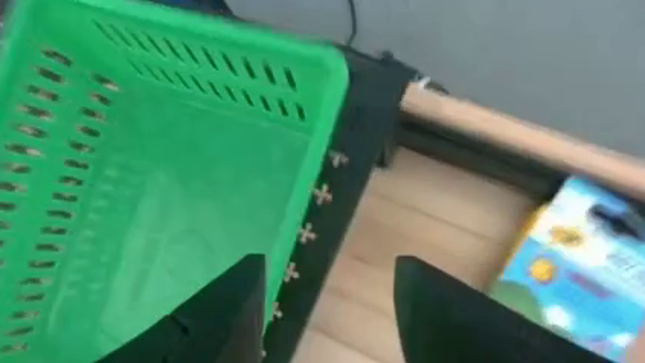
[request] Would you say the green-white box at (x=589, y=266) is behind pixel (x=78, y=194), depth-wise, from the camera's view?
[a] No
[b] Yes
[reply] [b]
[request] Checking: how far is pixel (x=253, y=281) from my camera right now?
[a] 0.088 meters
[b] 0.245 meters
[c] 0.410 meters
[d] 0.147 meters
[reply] [a]
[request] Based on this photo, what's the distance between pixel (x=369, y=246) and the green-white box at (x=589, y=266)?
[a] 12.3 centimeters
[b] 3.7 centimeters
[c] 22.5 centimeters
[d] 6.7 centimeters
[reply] [a]
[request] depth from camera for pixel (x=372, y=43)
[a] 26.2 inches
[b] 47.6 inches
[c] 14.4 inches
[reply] [b]
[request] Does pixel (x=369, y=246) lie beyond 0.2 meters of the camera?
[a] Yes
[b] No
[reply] [a]
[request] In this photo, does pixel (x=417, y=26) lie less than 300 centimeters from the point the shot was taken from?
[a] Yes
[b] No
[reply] [a]
